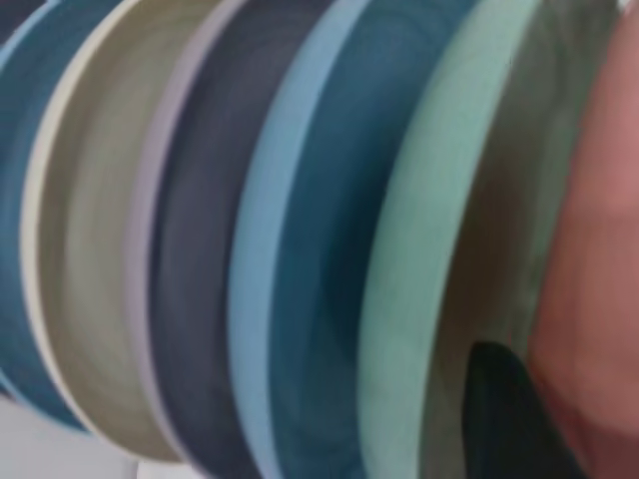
The camera sees the spot at (494,372) at a depth of 107 millimeters.
The camera's distance to the spot at (589,368) comes out to 103 millimeters.
The image puts the spot at (30,454) at a depth of 443 millimeters.
The spot at (461,344) appears at a camera distance of 121 millimeters.
The real-world distance between the spot at (494,372) and the spot at (474,350) is approximately 11 millimeters.
A string stretched from the spot at (478,402) to the spot at (461,344) would measure 22 millimeters.
